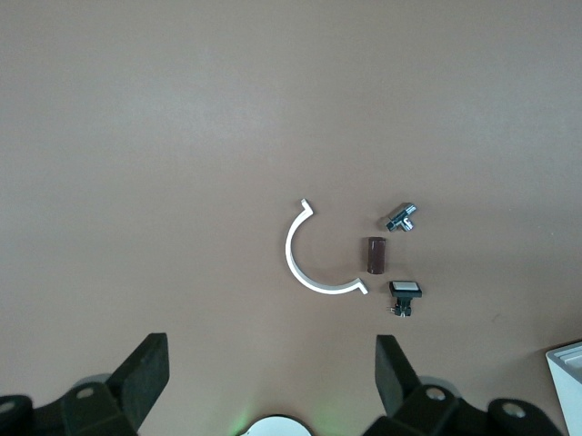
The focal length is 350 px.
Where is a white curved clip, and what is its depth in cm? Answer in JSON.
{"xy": [356, 283], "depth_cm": 62.1}
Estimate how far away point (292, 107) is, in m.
0.591
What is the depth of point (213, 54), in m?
0.583
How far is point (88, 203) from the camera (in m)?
0.649
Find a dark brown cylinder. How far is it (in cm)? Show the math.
Location: (376, 244)
Edge pixels: (376, 237), (376, 273)
Size in the image = 273 - 237 = 36 px
Real size ≈ 6.4 cm
Depth = focal length · real size / size in the image = 350 · 6.4 / 36 = 62.2 cm
